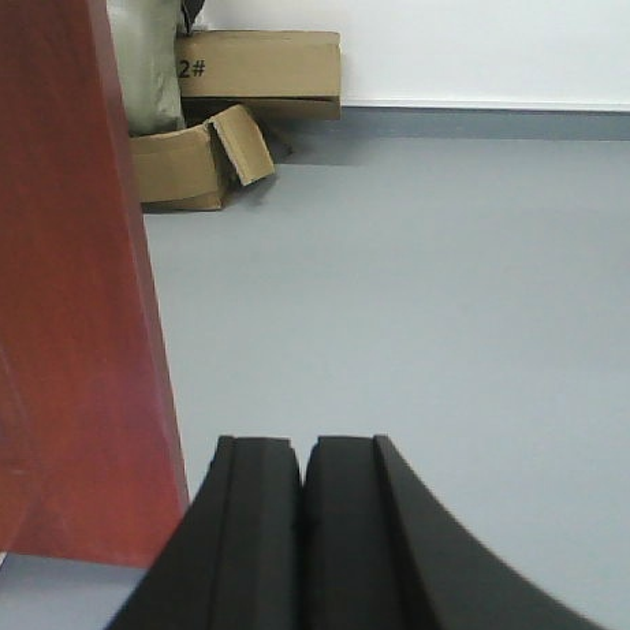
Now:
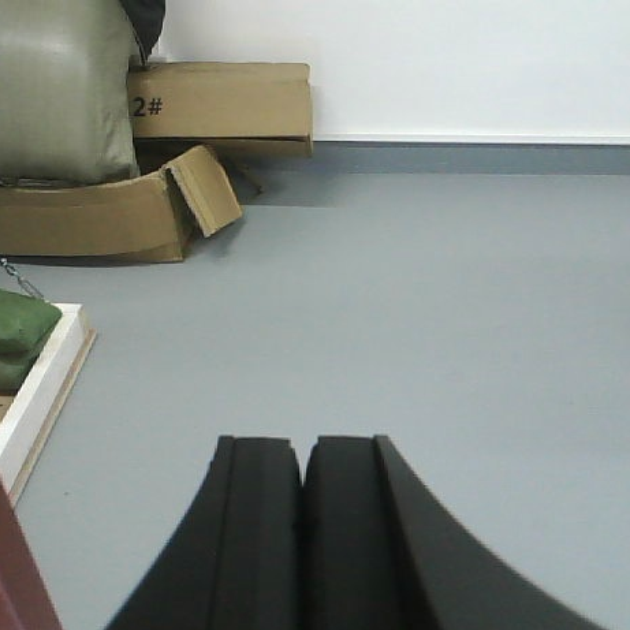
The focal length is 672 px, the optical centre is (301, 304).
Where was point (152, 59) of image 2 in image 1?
[195, 27]
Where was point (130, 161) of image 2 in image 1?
[177, 115]
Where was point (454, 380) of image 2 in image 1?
[466, 308]
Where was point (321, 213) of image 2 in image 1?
[348, 171]
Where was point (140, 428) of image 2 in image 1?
[188, 340]
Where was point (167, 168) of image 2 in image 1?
[210, 122]
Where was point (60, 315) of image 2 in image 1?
hidden
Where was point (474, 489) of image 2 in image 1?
[481, 392]
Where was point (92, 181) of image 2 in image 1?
[144, 131]
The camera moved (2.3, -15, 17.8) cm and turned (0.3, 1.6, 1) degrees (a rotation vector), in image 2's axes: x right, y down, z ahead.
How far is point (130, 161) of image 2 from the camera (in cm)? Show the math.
In image 1: (177, 115)
Lens distortion: small
Without the rotation = (177, 115) rotated by (-0.3, -1.6, -1) degrees = (154, 120)
Shift in y = 120 - 161 = -41 px
Pixels from centre = 120 - 304 = -184 px
Depth = (focal length * move down - pixels from centre * move ahead) / shift = (672 * (-15) - (-184) * 17.8) / (-41) = (-10080 - (-3275.2)) / (-41) = -6804.8 / (-41) = 166.0 cm
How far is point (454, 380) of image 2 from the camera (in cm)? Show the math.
In image 1: (466, 308)
Lens distortion: small
Without the rotation = (466, 308) rotated by (-0.3, -1.6, -1) degrees = (446, 309)
Shift in y = 309 - 380 = -71 px
Pixels from centre = 309 - 304 = 5 px
Depth = (focal length * move down - pixels from centre * move ahead) / shift = (672 * (-15) - 5 * 17.8) / (-71) = (-10080 - 89) / (-71) = -10169 / (-71) = 143.2 cm
